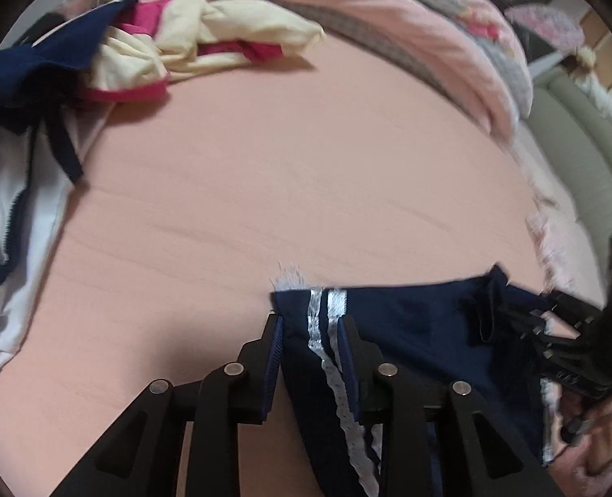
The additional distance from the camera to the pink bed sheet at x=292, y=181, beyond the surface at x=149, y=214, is 4.6 centimetres.
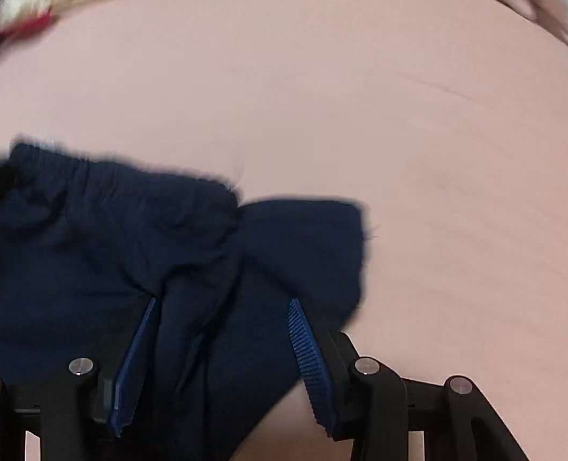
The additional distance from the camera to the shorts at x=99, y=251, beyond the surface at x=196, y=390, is 2.5 centimetres.
